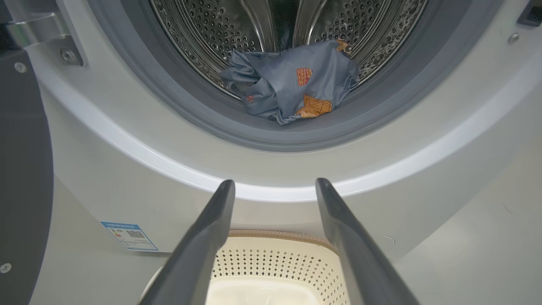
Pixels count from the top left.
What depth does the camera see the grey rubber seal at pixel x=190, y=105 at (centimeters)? Approx. 21.9 centimeters.
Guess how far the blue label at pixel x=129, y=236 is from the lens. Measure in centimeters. Approx. 38.7 centimeters.
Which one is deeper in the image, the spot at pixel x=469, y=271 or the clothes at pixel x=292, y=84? The spot at pixel x=469, y=271.
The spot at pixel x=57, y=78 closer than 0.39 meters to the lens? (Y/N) Y.
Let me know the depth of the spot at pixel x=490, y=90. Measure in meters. Approx. 0.191 meters.
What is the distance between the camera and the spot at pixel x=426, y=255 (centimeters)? Approx. 46.1 centimeters.
